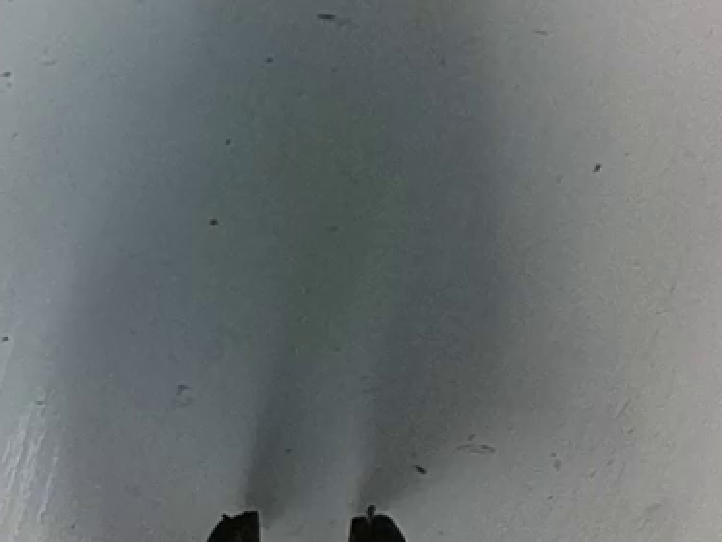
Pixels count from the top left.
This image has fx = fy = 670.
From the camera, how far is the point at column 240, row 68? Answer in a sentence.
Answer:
In this image, the depth of the point at column 240, row 68 is roughly 9.8 centimetres.
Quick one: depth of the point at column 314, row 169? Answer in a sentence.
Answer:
Looking through the camera, the point at column 314, row 169 is about 10.1 centimetres away.
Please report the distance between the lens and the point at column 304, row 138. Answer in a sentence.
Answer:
The distance between the lens and the point at column 304, row 138 is 10.0 centimetres.
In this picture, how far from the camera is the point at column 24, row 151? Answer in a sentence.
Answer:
The range from the camera to the point at column 24, row 151 is 9.6 centimetres.
